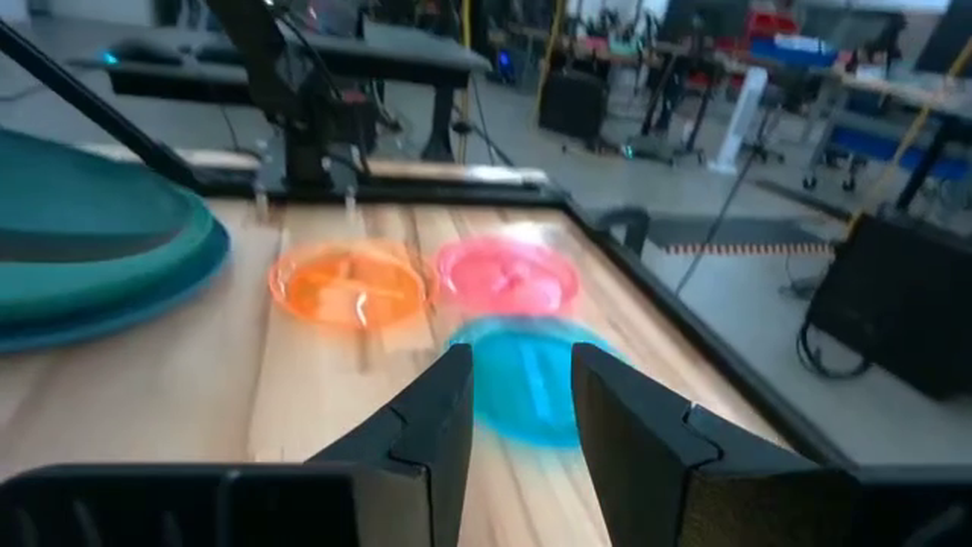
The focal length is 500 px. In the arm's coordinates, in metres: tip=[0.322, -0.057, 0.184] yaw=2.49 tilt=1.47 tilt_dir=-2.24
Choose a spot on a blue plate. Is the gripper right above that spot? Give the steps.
Blue plate: pixel (521, 344)
Spot straight below the gripper: below the image
Offset right in the image ≈ 0.052 m
Offset up in the image ≈ 0.280 m
Image right, in the arm's axes = (cos(yaw), sin(yaw)) = (cos(2.49), sin(2.49)) = (-0.795, 0.606)
Image up, in the arm's axes = (-sin(yaw), cos(yaw)) = (-0.606, -0.795)
Move = offset right * image right + offset up * image up = 0.052 * (-0.795, 0.606) + 0.280 * (-0.606, -0.795) = (-0.211, -0.191) m
New position = tip + move = (0.322, -0.057) + (-0.211, -0.191) = (0.111, -0.248) m
Length of the move = sqrt((-0.211)^2 + (-0.191)^2) = 0.285 m
Lined up (within 0.02 m)? 0.285 >= 0.02, so no
